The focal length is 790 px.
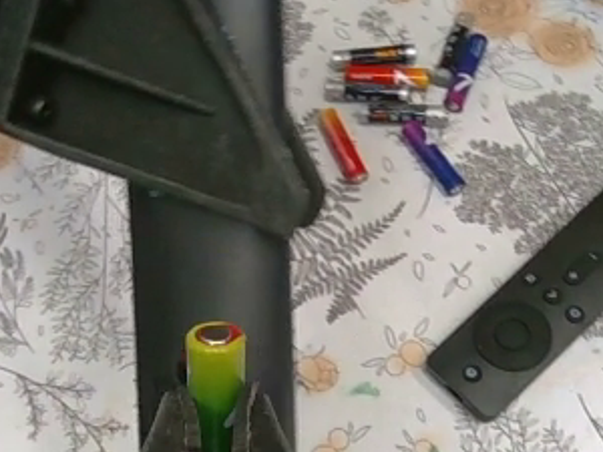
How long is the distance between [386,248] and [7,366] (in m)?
0.195

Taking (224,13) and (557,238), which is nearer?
(224,13)

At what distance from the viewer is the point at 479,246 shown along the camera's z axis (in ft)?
1.236

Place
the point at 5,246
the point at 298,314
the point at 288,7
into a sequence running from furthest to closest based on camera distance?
the point at 288,7 > the point at 5,246 > the point at 298,314

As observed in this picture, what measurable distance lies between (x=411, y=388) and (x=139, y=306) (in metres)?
0.166

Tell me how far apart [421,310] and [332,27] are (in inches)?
6.83

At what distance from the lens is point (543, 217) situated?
0.380 meters

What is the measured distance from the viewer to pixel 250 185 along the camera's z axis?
202 mm

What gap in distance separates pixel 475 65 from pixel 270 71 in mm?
231

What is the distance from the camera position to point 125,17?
0.666ft

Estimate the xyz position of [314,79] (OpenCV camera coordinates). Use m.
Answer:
(0.006, -0.077, 0.434)

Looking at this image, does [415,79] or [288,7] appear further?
[288,7]

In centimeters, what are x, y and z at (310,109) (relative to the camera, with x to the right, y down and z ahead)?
(0.4, -6.0, 42.5)

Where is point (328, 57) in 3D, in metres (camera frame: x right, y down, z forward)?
(0.014, -0.090, 0.439)

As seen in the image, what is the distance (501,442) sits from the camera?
33.3 cm

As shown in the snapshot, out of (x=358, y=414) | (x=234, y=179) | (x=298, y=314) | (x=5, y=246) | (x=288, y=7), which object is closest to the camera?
(x=234, y=179)

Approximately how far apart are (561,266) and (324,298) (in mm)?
105

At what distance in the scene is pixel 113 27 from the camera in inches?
8.01

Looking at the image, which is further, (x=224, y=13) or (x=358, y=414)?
(x=358, y=414)

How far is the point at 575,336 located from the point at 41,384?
0.804 ft

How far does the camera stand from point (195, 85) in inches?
7.96

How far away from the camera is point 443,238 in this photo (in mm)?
381

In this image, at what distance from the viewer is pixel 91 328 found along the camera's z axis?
381mm
